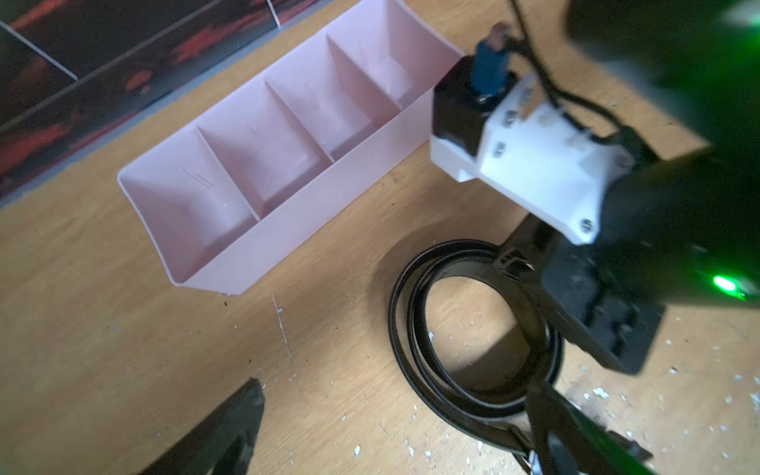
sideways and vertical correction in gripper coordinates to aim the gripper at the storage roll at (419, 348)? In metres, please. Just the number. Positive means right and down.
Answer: (0.03, 0.09)
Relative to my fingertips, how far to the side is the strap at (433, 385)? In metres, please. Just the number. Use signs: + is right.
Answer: 0.04
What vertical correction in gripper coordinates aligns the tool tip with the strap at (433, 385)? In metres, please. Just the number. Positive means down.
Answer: 0.10
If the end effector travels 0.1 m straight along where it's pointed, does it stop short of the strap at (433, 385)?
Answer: No
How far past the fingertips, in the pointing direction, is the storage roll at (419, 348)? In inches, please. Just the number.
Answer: 4
